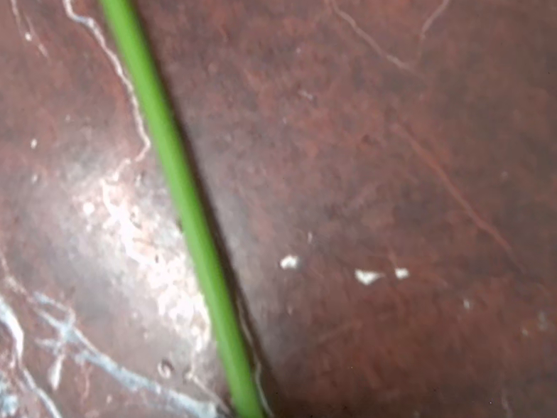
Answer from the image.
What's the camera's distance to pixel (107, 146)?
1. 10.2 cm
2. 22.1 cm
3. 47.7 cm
1.
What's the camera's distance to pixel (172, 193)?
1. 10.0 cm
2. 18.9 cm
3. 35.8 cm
1.
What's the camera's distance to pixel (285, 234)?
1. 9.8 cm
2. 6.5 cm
1.
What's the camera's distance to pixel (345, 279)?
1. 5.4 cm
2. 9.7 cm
2.
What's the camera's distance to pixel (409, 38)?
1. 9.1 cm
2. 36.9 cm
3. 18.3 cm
1.
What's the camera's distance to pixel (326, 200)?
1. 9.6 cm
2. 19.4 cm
1.
